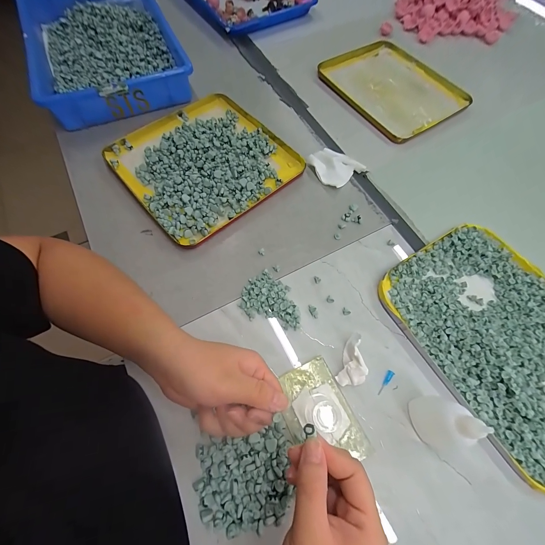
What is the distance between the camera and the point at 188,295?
0.337 metres

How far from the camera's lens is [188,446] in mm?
267

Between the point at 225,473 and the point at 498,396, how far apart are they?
0.981ft

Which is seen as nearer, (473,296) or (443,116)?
(473,296)

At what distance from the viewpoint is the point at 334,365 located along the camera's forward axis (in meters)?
0.303

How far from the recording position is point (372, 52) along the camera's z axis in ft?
1.816

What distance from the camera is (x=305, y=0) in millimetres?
606

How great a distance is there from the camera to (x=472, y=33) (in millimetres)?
595

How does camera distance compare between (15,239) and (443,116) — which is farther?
(443,116)

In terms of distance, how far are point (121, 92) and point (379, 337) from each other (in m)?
0.558

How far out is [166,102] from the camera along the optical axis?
0.498 m

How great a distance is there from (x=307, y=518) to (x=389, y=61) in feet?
2.414

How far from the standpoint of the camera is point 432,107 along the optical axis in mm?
480

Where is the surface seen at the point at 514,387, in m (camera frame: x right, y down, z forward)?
(0.257, 0.123, 0.277)

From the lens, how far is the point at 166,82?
457mm

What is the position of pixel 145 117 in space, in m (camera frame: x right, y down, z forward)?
(-0.241, -0.295, 0.495)

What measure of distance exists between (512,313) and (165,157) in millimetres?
541

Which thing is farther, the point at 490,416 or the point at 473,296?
the point at 473,296

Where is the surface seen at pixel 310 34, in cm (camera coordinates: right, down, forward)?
(9.5, -59.1, 64.6)

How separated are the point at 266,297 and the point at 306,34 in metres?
0.706

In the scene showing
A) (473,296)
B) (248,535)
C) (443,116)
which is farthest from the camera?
(443,116)

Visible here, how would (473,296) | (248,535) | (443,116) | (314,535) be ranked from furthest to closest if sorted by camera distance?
(443,116), (473,296), (248,535), (314,535)

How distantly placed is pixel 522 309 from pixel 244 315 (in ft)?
1.145
